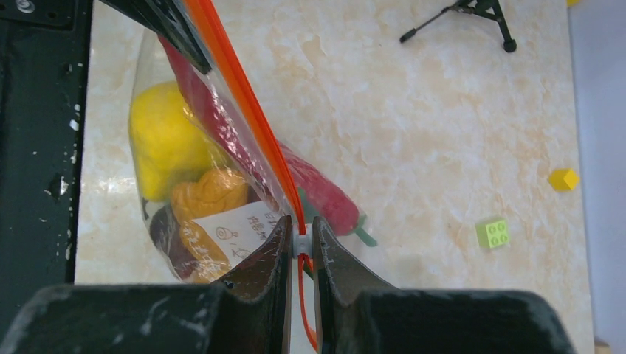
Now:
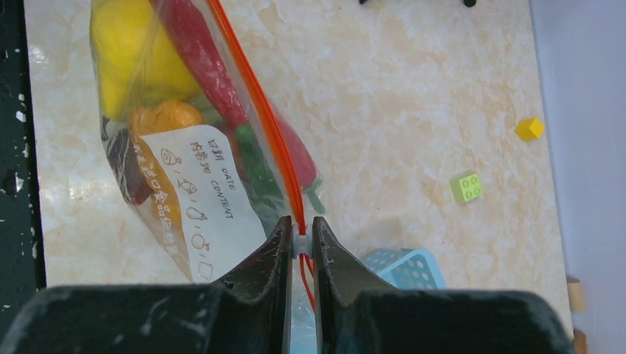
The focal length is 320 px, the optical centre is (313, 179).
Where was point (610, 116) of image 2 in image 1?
out of view
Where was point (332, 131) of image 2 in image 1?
[361, 164]
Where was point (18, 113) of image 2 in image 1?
[72, 121]
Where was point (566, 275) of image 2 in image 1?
[594, 338]
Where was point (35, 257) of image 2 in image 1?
[67, 259]
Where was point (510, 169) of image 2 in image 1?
[539, 219]
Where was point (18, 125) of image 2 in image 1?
[70, 132]
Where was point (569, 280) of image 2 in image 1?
[598, 344]
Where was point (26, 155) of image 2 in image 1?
[73, 161]
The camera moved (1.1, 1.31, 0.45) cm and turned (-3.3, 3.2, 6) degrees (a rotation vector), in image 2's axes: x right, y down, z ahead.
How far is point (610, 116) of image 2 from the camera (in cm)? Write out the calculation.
In image 1: out of view, so can't triangulate
Depth ≈ 48.0 cm
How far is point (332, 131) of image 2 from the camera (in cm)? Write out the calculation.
In image 1: (361, 164)
Lens distortion: small
With the camera's turn undone = (361, 164) rotated by (3.3, -3.2, -6) degrees = (340, 142)
Disparity in y = 142 - 131 = 11 px
Pixels from centre = 142 - 179 = -37 px
Depth = (focal length · move down - pixels from centre · move ahead) / disparity = (320 · 1.31 - (-37) · 0.45) / 11 = (419.2 - (-16.65)) / 11 = 435.85 / 11 = 39.6 cm
